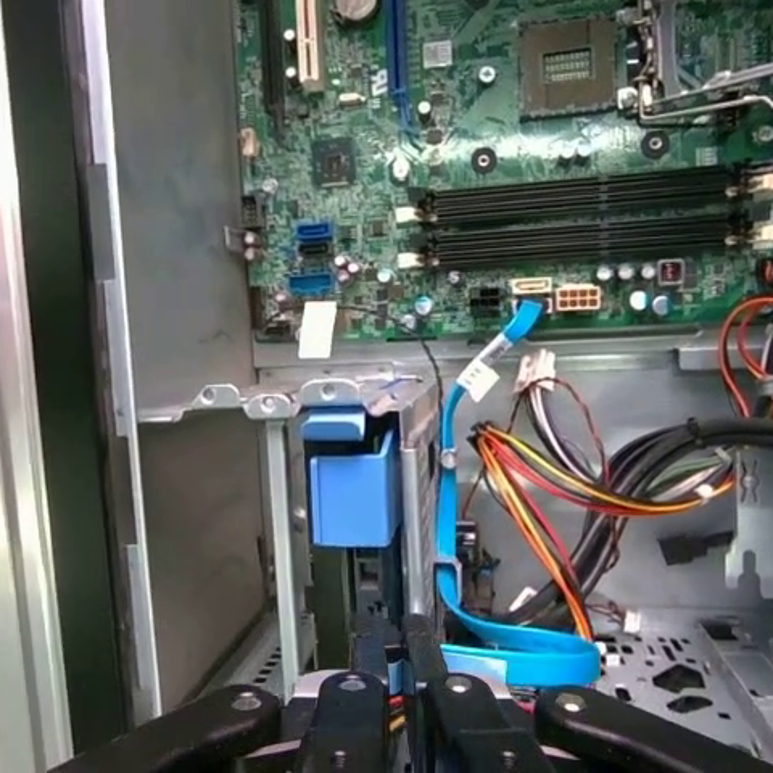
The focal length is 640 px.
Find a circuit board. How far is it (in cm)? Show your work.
Position in the image: (504, 100)
Endpoints: (243, 169), (738, 169)
Size in the image = 738 - 243 = 495 px
True size ≈ 22.7 cm
Distance = focal length * true size / size in the image = 640 * 22.7 / 495 = 29.3 cm
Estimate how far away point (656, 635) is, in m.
0.31
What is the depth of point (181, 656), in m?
0.24
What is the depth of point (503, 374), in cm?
31.5
